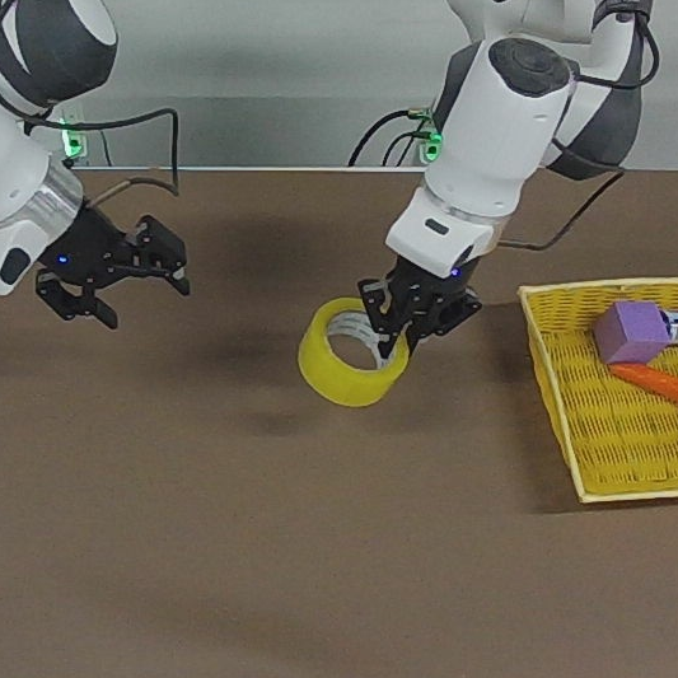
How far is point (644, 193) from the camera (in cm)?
121.7
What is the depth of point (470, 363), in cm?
104.1
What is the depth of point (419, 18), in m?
1.751
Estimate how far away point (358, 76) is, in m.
1.873
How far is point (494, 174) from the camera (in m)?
0.658
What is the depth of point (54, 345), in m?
1.046
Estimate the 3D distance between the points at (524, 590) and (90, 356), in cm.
59.5
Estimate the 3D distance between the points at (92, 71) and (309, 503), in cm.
54.4
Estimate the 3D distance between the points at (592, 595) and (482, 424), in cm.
22.7
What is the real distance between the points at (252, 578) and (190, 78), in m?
1.322
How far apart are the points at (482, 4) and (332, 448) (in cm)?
69.3
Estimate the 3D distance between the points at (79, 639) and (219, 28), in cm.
137.1
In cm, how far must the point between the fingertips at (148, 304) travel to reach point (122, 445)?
21.5
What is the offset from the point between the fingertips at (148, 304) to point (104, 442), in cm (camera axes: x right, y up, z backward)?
-6.8, -16.8, -12.6
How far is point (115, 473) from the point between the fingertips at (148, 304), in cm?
23.0
